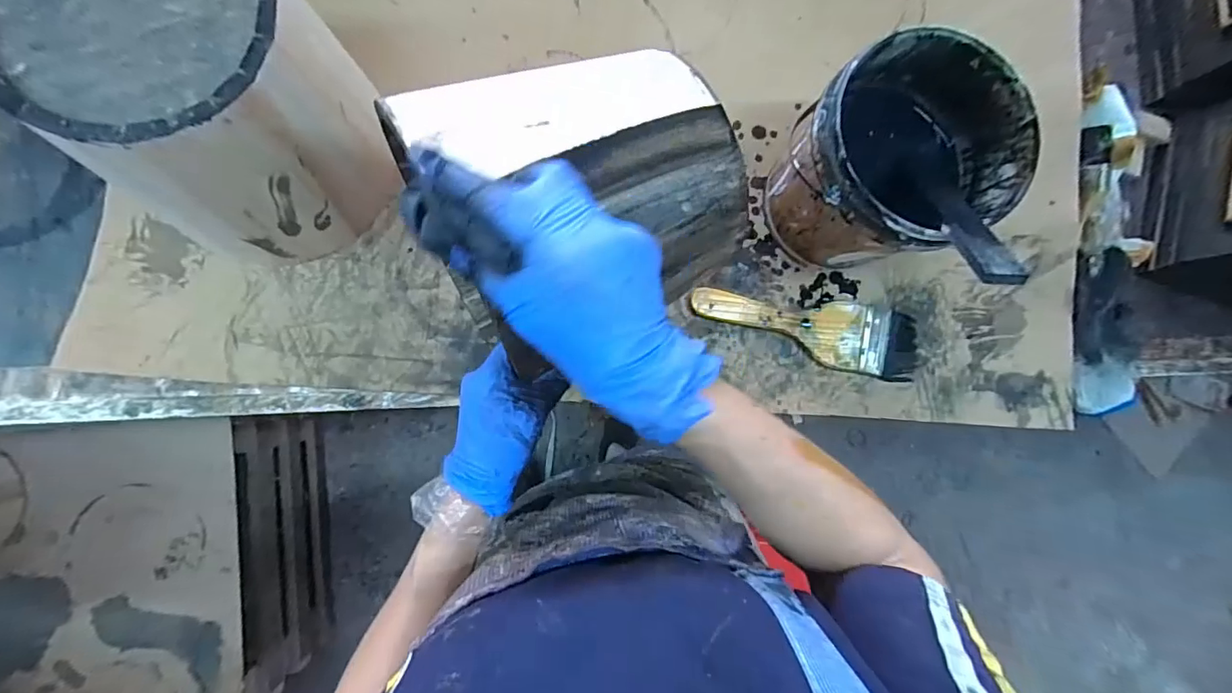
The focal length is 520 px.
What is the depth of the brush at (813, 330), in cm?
56.8
